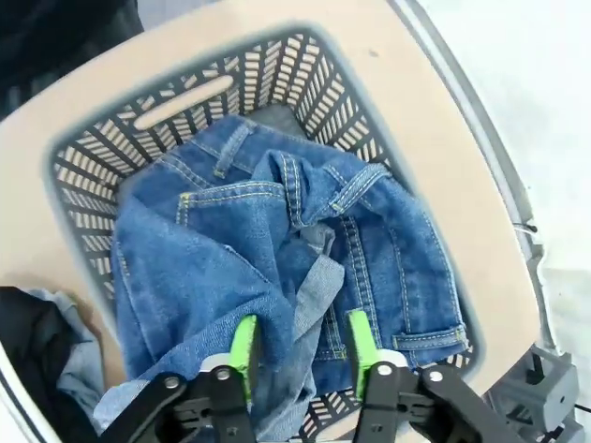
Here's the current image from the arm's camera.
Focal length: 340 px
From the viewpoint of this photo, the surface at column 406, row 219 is 8.6 inches away.
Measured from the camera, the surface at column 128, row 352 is 6.9 inches away.
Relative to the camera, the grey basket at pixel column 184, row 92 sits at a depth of 8.8 inches.
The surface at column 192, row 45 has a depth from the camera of 12.8 inches.
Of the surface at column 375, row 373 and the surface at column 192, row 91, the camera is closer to the surface at column 375, row 373.
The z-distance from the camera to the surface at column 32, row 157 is 11.2 inches.
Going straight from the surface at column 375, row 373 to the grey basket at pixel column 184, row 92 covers 8.5 inches.
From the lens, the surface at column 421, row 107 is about 14.6 inches away.
